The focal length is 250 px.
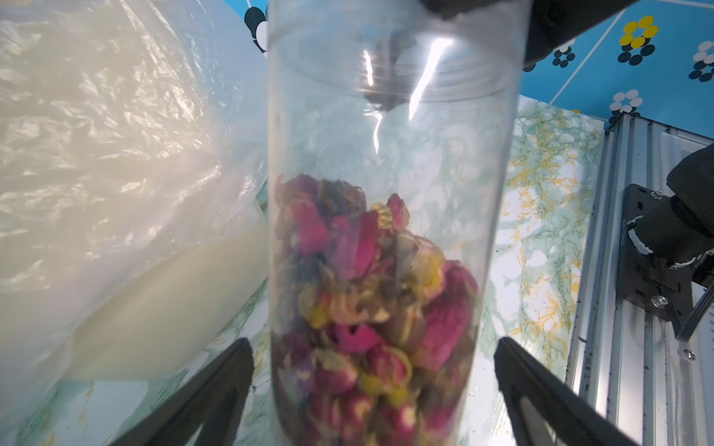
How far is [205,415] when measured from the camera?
2.89 inches

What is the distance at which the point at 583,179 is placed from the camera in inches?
16.28

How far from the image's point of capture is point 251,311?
287 mm

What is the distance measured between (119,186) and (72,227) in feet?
0.066

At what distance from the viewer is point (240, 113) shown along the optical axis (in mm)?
139

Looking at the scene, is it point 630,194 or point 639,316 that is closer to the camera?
point 639,316

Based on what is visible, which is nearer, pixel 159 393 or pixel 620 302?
pixel 159 393

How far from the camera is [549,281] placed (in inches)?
12.34

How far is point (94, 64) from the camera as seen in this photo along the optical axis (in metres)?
0.093

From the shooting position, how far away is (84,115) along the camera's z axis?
93 mm

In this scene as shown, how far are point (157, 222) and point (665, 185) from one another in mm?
652

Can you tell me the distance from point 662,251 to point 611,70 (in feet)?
1.253

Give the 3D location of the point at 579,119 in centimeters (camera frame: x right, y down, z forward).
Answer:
(42.3, -17.1, 50.3)

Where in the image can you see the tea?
(370,309)

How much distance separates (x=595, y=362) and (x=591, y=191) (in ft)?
0.827

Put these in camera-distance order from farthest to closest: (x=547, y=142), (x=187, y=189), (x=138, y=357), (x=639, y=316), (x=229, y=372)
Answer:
(x=547, y=142)
(x=639, y=316)
(x=138, y=357)
(x=187, y=189)
(x=229, y=372)

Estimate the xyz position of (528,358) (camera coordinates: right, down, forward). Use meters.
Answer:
(0.051, 0.045, 0.080)

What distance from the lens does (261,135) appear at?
0.502 feet
